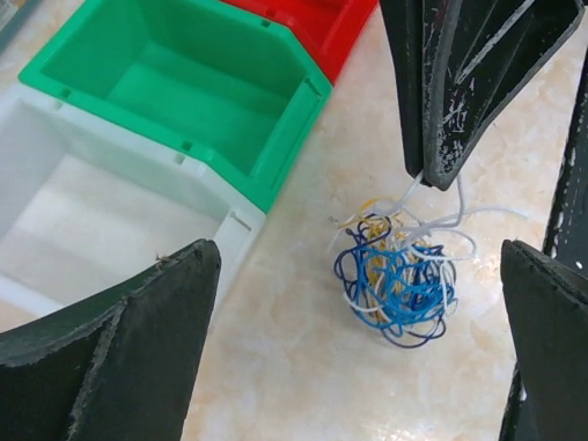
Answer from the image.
To line up with the gripper, the white bin at (x=61, y=200) must be moved to the right in this image.
Sliding the green plastic bin at (x=195, y=73) over to the white bin at (x=61, y=200) would move it in the image in this vertical direction: down.
To place the green plastic bin at (x=195, y=73) at the white bin at (x=61, y=200), the robot would have to move it horizontally to the left in the image.
